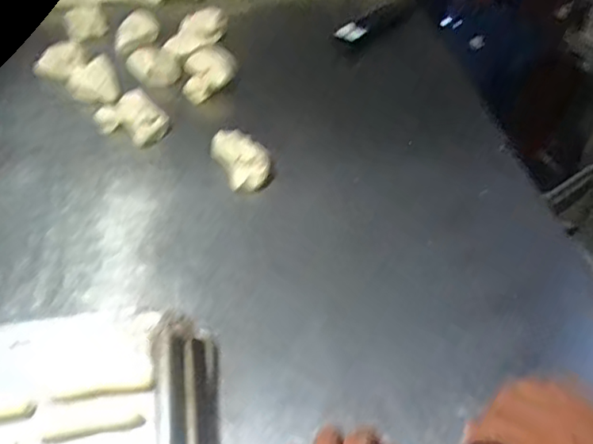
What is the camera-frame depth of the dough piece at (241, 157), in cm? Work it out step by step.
Opposite edges: (237, 129), (237, 191)
Physical span across the view ≈ 7.4 cm
Span in the image = 191 − 129 = 62 px
Focal length ≈ 600 px
Distance = focal length × physical span / span in the image = 600 × 7.4 / 62 = 71.6 cm
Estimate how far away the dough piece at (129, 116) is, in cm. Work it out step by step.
Opposite edges: (103, 133), (154, 103)
Physical span across the view ≈ 7.6 cm
Span in the image = √((154 − 103)² + (133 − 103)²) = 59 px
Distance = focal length × physical span / span in the image = 600 × 7.6 / 59 = 77.3 cm
